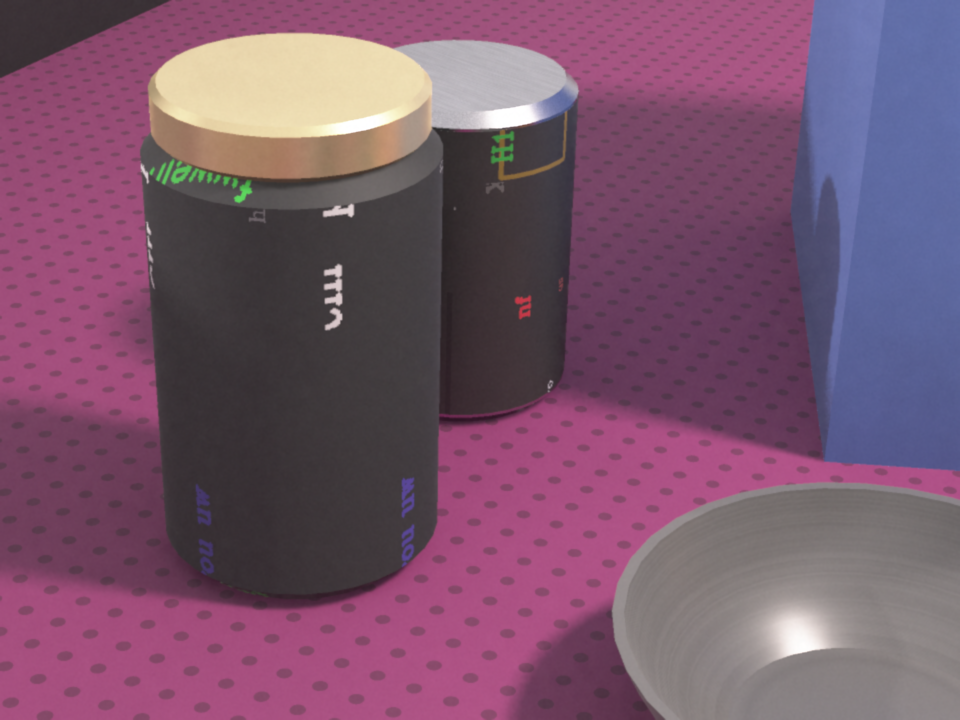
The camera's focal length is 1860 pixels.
1. In this picture, how far from the camera is the jar at [295, 309]? Report lengths in m.
0.481 meters
2. Point [634, 280] or point [413, 450]: which one is nearer the camera?
Point [413, 450]
3. In terms of distance to the camera, which is greater: point [825, 12] or point [526, 221]?
Point [825, 12]
4. From the camera's point of view, is point [832, 327] or point [811, 501] farther away?
Point [832, 327]
5. Range to point [186, 295]? Report lengths in m.
0.489 meters
6. What distance is there between the jar at [295, 309] and point [825, 12]? Report lengths in m.
0.297 meters
